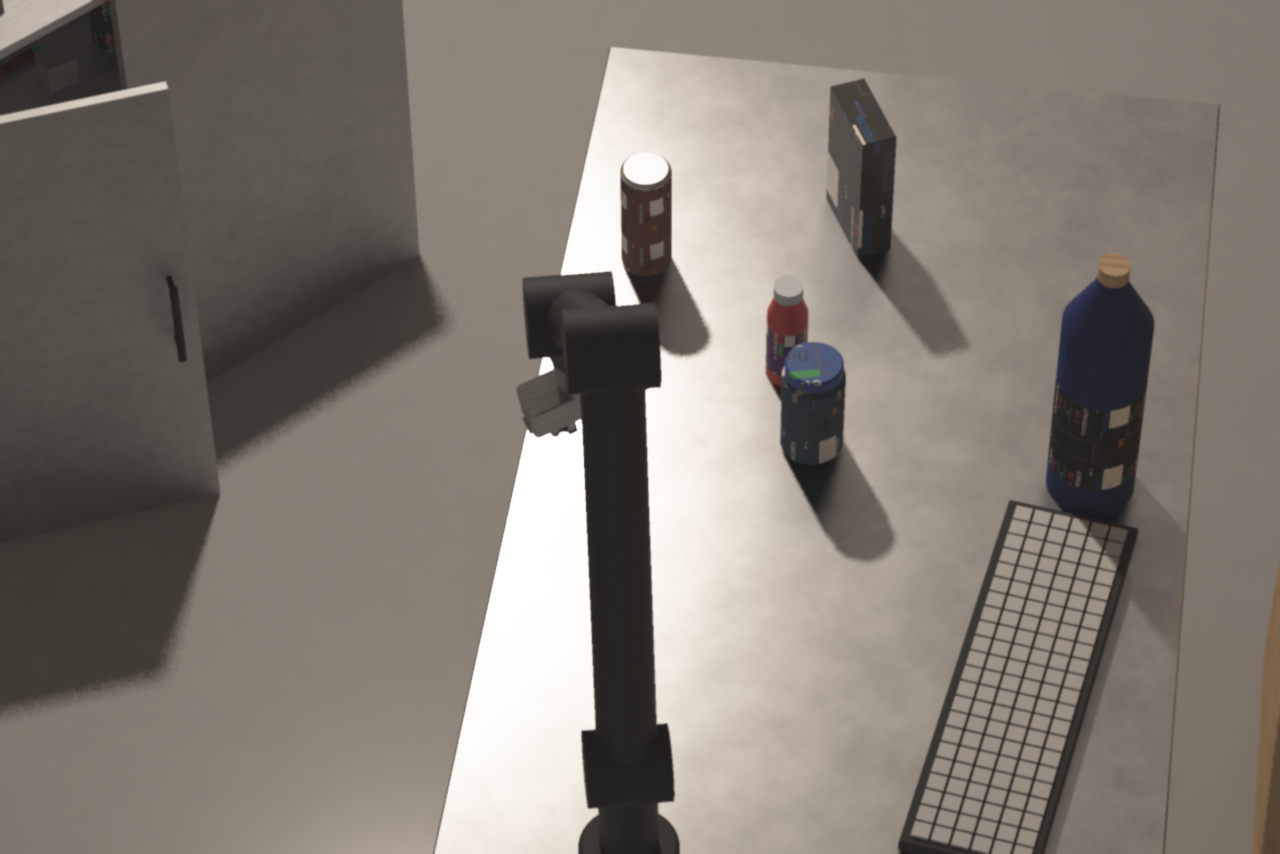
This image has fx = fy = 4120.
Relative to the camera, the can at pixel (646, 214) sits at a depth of 420 centimetres.
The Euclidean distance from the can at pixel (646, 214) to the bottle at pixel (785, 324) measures 21 centimetres.
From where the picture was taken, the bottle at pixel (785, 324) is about 411 centimetres away.
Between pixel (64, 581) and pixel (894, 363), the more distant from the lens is pixel (64, 581).
